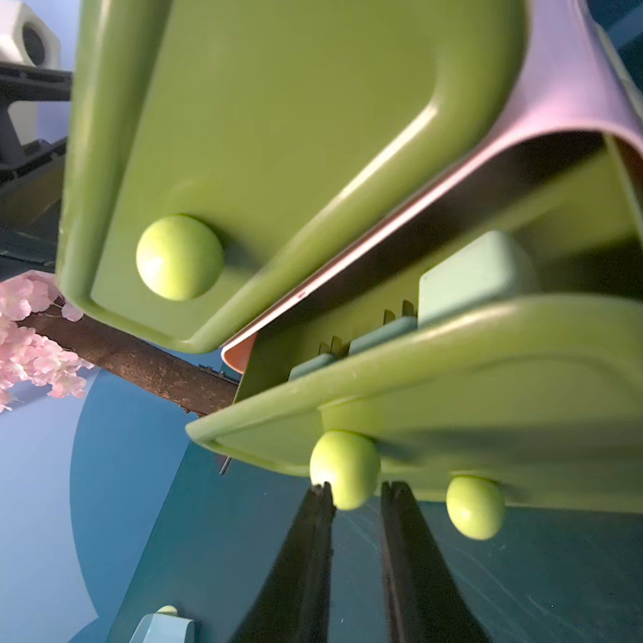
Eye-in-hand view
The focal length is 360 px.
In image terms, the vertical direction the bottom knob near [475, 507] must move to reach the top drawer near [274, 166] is up.
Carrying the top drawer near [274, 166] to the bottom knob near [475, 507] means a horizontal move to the right in the frame.
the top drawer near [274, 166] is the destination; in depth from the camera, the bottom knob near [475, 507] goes closer
